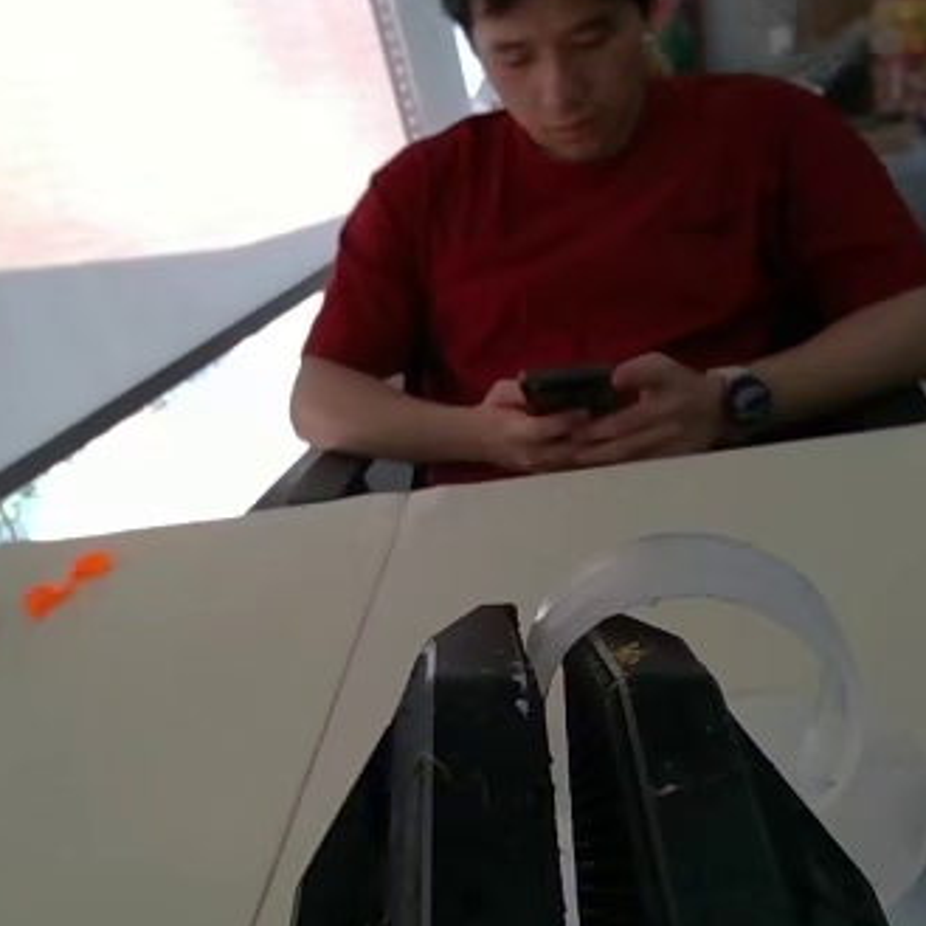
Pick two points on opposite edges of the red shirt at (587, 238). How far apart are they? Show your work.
Real span: about 56.4 cm
Edges: (334, 276), (896, 193)
Span in the image = sqrt((896 - 334)^2 + (276 - 193)^2) = 568 px
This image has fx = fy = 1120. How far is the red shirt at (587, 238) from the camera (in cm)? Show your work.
Distance from the camera = focal length * real span / span in the image = 1120 * 56.4 / 568 = 111.2 cm
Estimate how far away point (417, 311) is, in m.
1.182
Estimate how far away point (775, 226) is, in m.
1.101
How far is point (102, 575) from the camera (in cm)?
74.8
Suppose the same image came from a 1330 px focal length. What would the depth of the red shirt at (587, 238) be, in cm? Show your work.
Distance from the camera = focal length * real span / span in the image = 1330 * 56.4 / 568 = 132.1 cm
